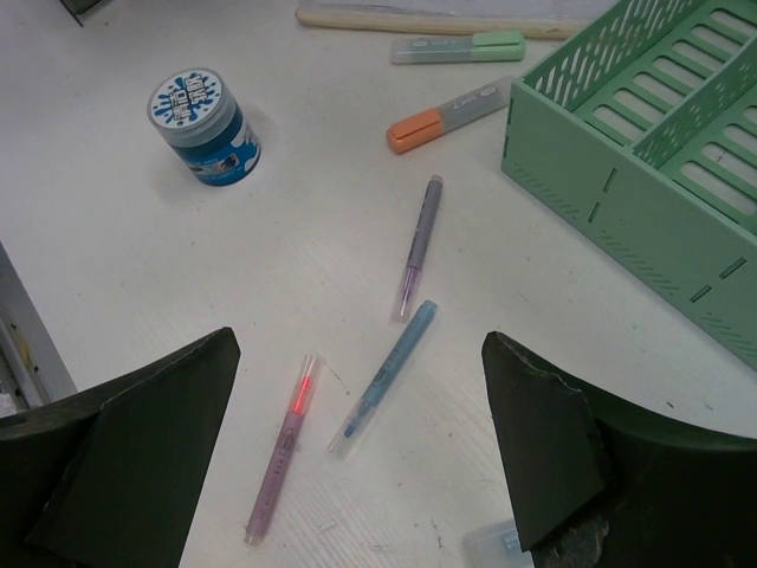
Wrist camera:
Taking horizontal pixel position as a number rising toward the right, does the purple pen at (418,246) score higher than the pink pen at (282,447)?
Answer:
yes
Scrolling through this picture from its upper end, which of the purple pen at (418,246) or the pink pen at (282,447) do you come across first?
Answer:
the purple pen
